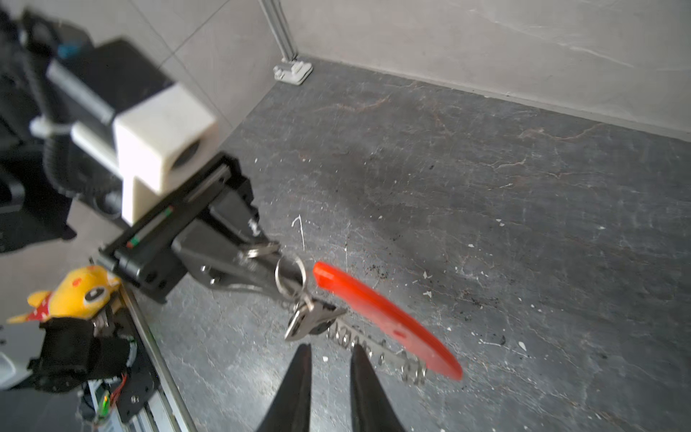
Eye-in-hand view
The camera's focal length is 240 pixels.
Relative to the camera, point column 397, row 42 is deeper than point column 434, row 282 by 0.166 metres.
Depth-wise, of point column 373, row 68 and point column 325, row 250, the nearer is point column 325, row 250.
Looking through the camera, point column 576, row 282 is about 0.295 metres away.
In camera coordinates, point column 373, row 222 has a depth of 0.410 metres.
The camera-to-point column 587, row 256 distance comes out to 0.302 metres.
